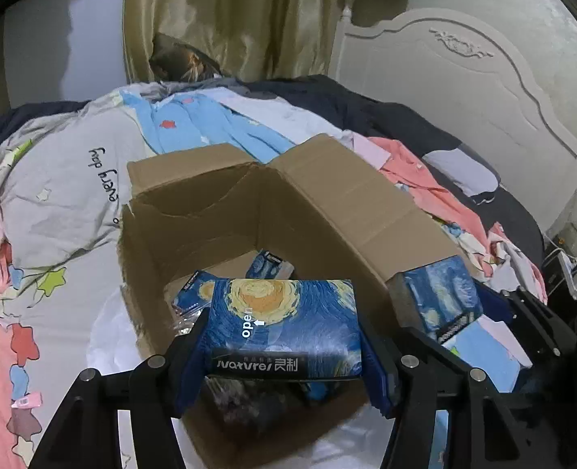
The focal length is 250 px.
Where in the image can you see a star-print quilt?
(68, 181)

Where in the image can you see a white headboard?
(474,92)

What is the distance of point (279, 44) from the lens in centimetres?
105.6

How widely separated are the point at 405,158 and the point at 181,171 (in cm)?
63.9

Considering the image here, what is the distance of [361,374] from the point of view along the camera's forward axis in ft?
0.272

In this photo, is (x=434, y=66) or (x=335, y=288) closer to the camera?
(x=335, y=288)

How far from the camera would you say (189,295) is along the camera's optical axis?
0.956 ft

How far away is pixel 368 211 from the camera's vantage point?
0.213 meters

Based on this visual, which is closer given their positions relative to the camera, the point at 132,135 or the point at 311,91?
the point at 132,135

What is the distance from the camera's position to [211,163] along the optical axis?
0.260 meters

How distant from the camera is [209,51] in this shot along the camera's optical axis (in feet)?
3.071

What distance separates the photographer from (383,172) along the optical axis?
0.612 m

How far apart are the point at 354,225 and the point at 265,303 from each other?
0.134 metres

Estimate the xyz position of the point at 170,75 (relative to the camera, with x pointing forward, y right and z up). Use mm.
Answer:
(685, -413, 573)

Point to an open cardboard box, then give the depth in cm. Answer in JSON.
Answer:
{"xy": [218, 231], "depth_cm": 30.9}

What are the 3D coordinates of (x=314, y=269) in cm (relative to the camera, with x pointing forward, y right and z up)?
(25.7, 2.7, -3.6)

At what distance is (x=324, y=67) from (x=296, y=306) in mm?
1582

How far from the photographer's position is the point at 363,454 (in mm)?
186

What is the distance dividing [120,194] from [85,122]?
19.1 centimetres

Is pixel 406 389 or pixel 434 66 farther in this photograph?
pixel 434 66
